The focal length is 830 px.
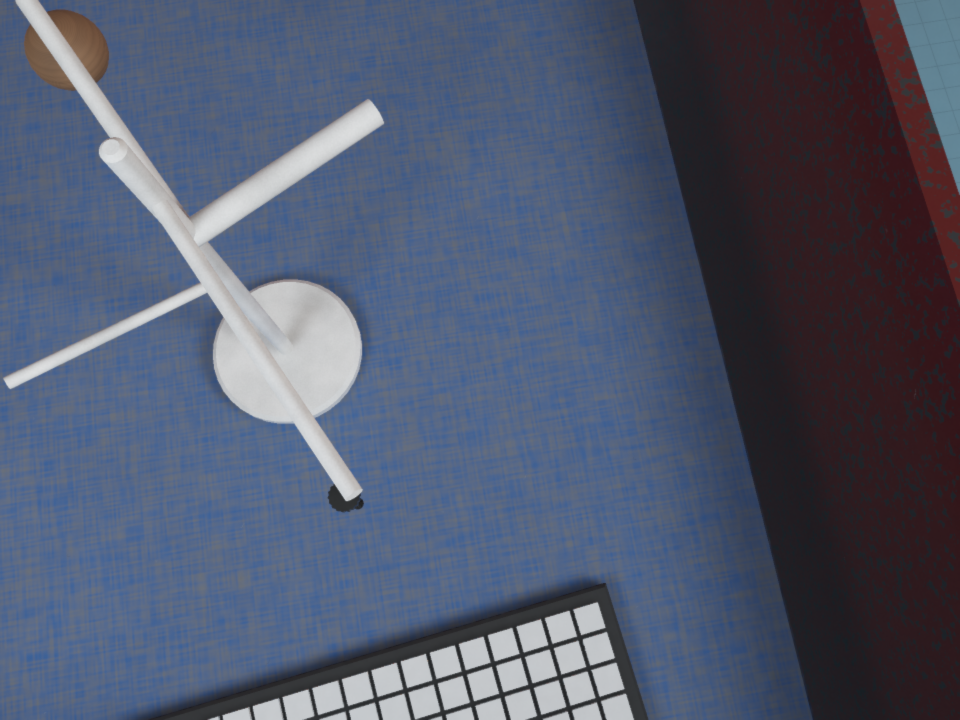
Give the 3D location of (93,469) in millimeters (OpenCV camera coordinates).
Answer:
(-264, 75, 570)

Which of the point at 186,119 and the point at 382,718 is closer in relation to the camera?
the point at 382,718

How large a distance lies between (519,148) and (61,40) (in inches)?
12.79

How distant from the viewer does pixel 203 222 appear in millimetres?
378

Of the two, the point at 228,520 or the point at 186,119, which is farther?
the point at 186,119

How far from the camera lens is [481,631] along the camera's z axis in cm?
53.1

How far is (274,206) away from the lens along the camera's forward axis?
2.025ft

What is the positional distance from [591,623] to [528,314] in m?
0.214

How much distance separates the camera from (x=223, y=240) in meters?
0.611

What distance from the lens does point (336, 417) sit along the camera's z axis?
0.579 m

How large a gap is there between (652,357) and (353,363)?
210mm

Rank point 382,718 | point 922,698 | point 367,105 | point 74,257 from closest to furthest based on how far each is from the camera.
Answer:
point 367,105 → point 382,718 → point 922,698 → point 74,257

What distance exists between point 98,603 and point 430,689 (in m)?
0.227

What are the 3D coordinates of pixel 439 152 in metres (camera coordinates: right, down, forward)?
(-0.031, -0.157, 0.628)

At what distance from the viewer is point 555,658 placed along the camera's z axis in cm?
52.7

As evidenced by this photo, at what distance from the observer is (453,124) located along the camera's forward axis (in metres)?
0.634

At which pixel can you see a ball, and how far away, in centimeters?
[79,42], 42.1 centimeters

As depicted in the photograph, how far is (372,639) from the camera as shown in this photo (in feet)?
1.781
